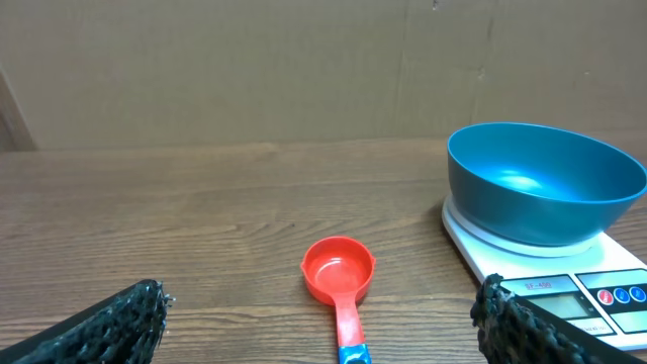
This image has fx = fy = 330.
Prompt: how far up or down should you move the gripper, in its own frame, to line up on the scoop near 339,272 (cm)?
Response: 14.5 cm down

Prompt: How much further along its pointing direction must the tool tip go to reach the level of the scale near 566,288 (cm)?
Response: 14.0 cm

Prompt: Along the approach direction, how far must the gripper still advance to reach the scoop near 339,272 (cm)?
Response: 17.6 cm

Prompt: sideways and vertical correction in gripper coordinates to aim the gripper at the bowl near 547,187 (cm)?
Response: 25.7 cm to the right / 9.8 cm down

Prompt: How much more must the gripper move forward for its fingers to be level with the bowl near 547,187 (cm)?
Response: 26.5 cm

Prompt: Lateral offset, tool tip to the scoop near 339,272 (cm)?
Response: 1.4 cm to the right

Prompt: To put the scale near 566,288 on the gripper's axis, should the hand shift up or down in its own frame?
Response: down

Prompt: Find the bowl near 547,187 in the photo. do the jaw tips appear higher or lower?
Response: lower

